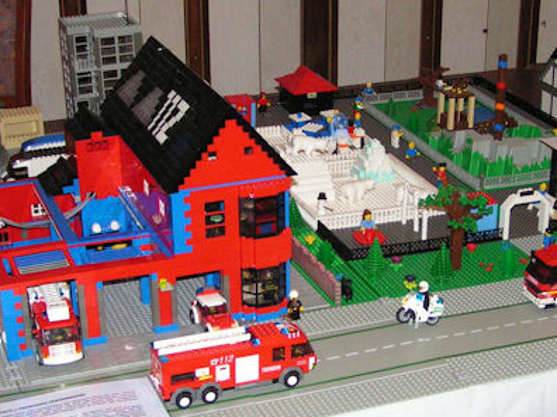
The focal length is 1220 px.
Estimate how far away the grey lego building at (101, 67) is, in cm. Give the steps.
Opposite edges: (96, 13), (96, 111)
True span ≈ 18.5 cm
Span in the image = 111 - 13 = 98 px
Distance = focal length * true span / span in the image = 1220 * 18.5 / 98 = 230.3 cm
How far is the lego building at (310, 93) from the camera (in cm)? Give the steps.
Opposite edges: (277, 88), (337, 88)
True span ≈ 12.5 cm
Span in the image = 337 - 277 = 60 px
Distance = focal length * true span / span in the image = 1220 * 12.5 / 60 = 254.2 cm
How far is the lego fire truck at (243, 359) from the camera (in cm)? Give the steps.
Opposite edges: (150, 377), (314, 350)
True span ≈ 20.0 cm
Span in the image = sqrt((314 - 150)^2 + (377 - 350)^2) = 166 px
Distance = focal length * true span / span in the image = 1220 * 20.0 / 166 = 147.0 cm
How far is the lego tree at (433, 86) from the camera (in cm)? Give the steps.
Opposite edges: (441, 65), (426, 106)
True span ≈ 9.2 cm
Span in the image = sqrt((441 - 426)^2 + (106 - 65)^2) = 44 px
Distance = focal length * true span / span in the image = 1220 * 9.2 / 44 = 255.1 cm
